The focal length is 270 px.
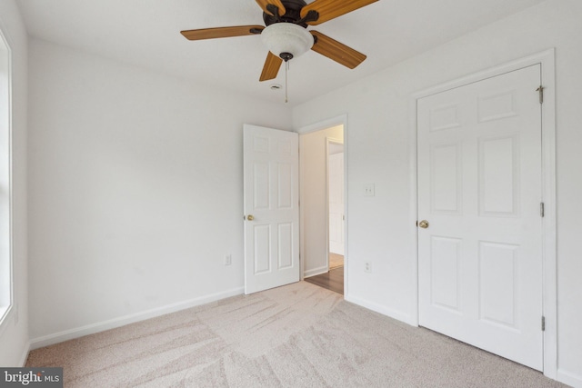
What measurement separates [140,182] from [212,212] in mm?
783

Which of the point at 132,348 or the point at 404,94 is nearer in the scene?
the point at 132,348

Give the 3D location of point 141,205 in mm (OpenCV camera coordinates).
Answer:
(-1421, 112, 2609)

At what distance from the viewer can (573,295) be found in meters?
1.68

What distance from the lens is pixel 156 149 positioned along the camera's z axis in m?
2.69

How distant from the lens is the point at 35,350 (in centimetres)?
209

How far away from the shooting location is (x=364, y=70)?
271 centimetres

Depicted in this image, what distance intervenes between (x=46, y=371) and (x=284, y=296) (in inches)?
80.0

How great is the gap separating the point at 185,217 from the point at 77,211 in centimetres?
89

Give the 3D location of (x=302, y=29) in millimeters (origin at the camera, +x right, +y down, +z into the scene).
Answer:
(64, -927, 1547)

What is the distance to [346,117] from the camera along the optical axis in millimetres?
3064

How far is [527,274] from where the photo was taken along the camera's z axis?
73.3 inches

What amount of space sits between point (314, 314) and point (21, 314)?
225 centimetres

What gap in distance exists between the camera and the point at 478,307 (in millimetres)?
2088

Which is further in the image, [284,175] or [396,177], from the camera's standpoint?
[284,175]

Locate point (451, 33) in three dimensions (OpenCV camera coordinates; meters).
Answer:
(1.23, -1.23, 2.11)

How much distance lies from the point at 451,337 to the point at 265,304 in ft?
5.62

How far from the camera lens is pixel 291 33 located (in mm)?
1551

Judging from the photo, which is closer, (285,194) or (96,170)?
(96,170)

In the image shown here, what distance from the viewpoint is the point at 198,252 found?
117 inches

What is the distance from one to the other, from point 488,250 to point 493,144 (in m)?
0.78

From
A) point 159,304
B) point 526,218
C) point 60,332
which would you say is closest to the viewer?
point 526,218

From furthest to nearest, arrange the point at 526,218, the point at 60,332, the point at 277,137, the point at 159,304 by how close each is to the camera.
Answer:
the point at 277,137
the point at 159,304
the point at 60,332
the point at 526,218
